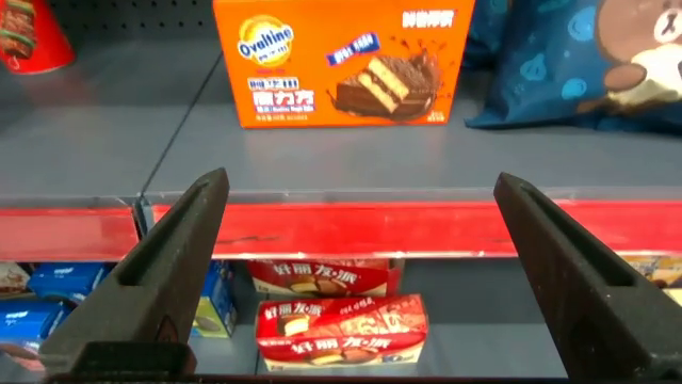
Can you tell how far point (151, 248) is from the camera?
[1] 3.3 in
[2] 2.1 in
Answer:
[1] 3.3 in
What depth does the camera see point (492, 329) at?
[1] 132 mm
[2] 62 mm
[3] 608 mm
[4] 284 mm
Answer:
[3] 608 mm
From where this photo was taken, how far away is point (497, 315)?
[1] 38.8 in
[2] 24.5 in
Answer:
[2] 24.5 in
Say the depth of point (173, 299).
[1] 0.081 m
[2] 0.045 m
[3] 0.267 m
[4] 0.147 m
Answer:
[1] 0.081 m
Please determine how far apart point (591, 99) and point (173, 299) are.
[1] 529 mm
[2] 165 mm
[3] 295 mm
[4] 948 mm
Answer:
[3] 295 mm
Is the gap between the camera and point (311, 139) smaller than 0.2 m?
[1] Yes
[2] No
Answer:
[2] No
